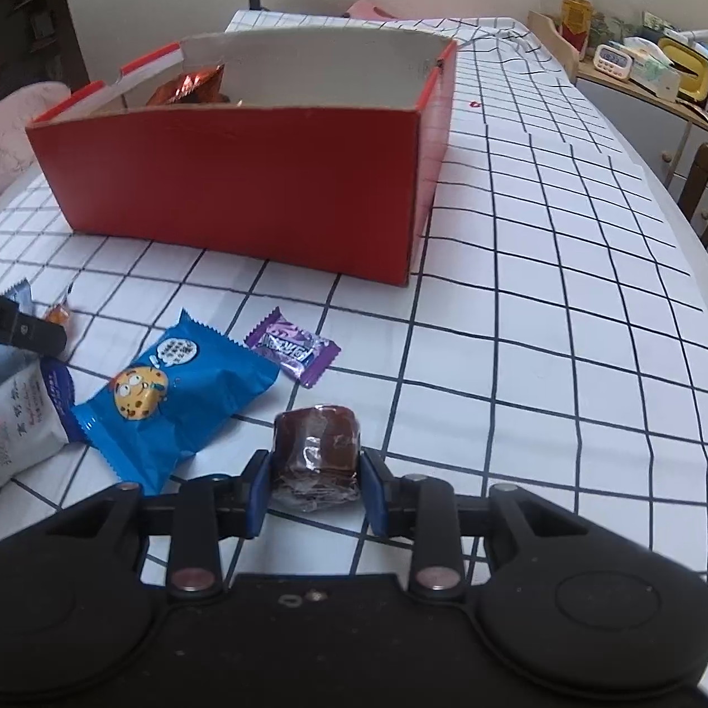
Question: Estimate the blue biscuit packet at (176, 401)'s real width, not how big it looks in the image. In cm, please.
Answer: about 5 centimetres

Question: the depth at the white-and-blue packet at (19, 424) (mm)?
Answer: about 175 millimetres

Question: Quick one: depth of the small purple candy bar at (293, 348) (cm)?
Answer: about 20 centimetres

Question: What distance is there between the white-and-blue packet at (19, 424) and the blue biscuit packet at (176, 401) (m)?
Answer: about 0.10 metres

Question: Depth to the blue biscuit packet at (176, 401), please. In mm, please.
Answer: about 164 millimetres

